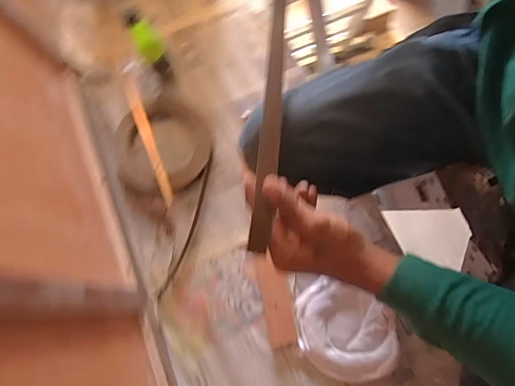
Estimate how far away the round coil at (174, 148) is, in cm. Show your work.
Opposite edges: (159, 96), (159, 197)
Actual span ≈ 21.9 cm
Span in pixels = 197 - 96 = 101 px
Focal length ≈ 390 px
Distance = focal length · actual span / span in pixels = 390 · 21.9 / 101 = 84.6 cm
